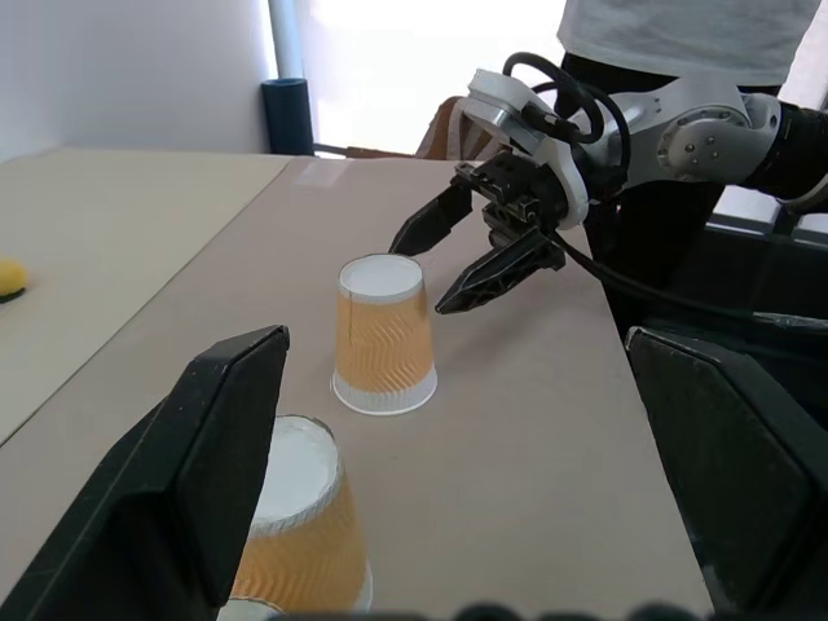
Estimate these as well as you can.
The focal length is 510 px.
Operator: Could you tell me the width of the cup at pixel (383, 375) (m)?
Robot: It's about 0.056 meters across.
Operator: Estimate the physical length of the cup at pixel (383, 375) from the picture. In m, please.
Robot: 0.099 meters, roughly.
